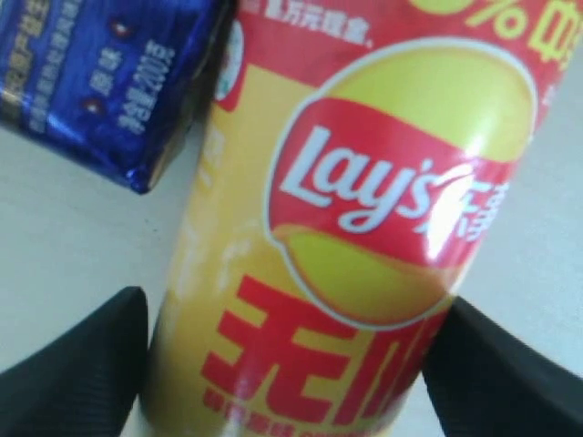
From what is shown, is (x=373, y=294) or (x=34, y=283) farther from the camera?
(x=34, y=283)

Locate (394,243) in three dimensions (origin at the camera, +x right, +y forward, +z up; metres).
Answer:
(0.017, 0.075, -0.007)

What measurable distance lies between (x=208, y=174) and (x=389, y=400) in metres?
0.048

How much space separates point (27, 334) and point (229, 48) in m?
0.129

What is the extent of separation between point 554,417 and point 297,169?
0.055 metres

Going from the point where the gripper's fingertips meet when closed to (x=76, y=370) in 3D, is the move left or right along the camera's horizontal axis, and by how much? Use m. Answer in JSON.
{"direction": "left", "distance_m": 0.036}

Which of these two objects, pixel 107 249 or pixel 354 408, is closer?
pixel 354 408

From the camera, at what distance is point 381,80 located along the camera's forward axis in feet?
0.225

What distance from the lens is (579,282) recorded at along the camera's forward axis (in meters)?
0.151

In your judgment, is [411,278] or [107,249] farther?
[107,249]

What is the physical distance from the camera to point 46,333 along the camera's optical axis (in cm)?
15.4

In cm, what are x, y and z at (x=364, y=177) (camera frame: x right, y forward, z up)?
(1.2, 7.1, 0.3)

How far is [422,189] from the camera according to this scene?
73mm

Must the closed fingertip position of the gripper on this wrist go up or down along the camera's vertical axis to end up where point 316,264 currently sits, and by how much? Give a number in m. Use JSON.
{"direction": "up", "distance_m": 0.021}

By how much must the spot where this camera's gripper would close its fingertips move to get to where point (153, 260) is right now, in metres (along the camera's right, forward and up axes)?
(-0.044, 0.025, 0.012)

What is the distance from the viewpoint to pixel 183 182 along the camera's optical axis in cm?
13.7

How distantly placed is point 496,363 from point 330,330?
3.2 cm

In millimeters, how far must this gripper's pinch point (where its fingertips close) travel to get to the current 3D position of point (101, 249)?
66

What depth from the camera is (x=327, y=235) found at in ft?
0.241

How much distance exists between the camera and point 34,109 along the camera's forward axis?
79 millimetres

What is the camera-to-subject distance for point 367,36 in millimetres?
68

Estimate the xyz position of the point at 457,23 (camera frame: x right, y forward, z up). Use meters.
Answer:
(0.025, 0.067, 0.026)

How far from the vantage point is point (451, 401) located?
69 millimetres

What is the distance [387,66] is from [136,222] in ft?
0.329

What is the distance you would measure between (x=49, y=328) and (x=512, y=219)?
156 millimetres
